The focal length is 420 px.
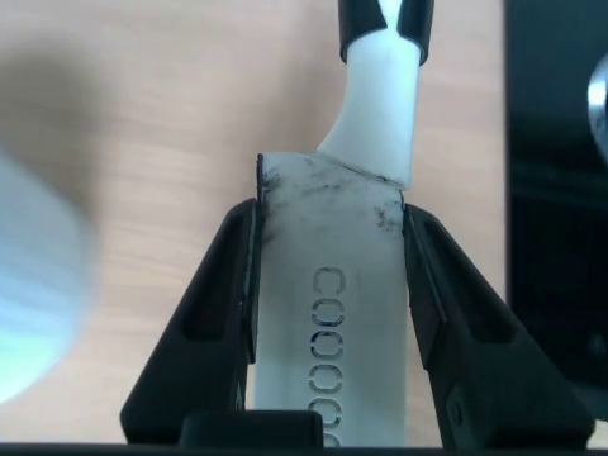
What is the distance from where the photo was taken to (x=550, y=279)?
295mm

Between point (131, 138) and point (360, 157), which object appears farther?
point (131, 138)

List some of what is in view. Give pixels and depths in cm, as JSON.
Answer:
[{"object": "knife", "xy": [333, 304], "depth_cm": 11.7}]

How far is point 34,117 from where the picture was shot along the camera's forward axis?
1.016 feet

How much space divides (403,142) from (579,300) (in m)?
0.247

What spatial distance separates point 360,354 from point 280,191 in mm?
52

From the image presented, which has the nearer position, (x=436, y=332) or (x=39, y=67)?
(x=436, y=332)

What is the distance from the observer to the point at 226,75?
12.56 inches

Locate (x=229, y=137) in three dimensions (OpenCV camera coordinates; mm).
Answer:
(-55, -67, 307)

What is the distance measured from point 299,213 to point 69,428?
26.8 cm

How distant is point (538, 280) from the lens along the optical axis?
0.295 meters

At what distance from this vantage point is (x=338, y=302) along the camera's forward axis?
4.62 inches

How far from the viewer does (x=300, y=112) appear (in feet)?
1.019

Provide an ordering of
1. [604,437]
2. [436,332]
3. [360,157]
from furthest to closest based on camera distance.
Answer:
[604,437] → [360,157] → [436,332]

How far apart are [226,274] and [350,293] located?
0.118ft

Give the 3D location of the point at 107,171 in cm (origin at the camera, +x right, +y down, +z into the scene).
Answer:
(-14.3, -4.1, 30.0)

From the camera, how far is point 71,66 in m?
0.321

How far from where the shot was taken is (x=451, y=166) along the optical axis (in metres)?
0.302
